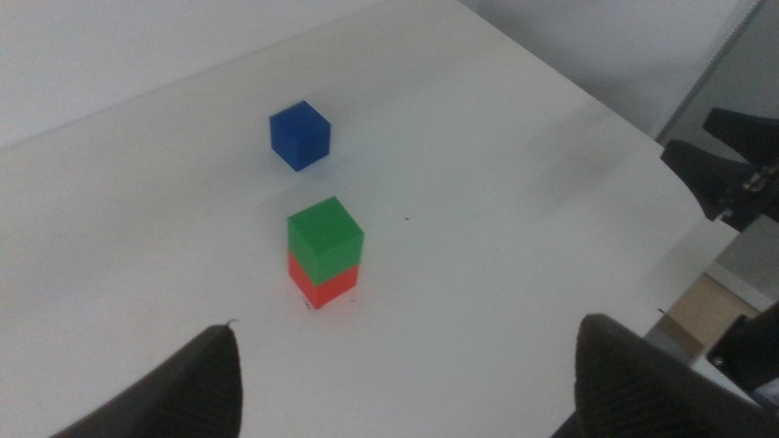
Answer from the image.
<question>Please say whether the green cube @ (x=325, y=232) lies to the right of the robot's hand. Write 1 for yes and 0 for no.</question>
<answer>0</answer>
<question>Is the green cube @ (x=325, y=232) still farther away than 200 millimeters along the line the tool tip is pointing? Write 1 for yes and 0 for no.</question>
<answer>1</answer>
